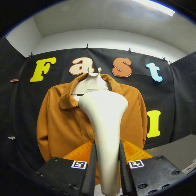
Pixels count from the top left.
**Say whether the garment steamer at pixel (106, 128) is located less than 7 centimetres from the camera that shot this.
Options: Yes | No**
No

